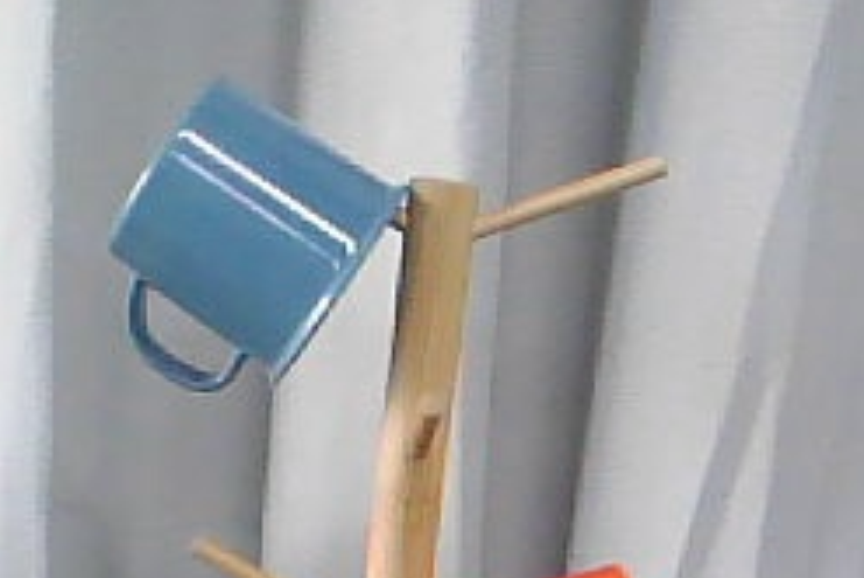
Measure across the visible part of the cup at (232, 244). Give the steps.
Actual span ~ 6.6 cm
Opposite edges: (142, 181), (328, 312)
Span in the image = sqrt((328 - 142)**2 + (312 - 181)**2) = 228 px
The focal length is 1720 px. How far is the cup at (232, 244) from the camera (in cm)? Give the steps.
Depth = focal length * actual span / span in the image = 1720 * 6.6 / 228 = 49.8 cm
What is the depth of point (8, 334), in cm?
71.6
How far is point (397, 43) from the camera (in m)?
0.68
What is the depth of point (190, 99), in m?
0.72
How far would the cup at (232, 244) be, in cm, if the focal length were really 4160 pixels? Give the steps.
Depth = focal length * actual span / span in the image = 4160 * 6.6 / 228 = 120.4 cm
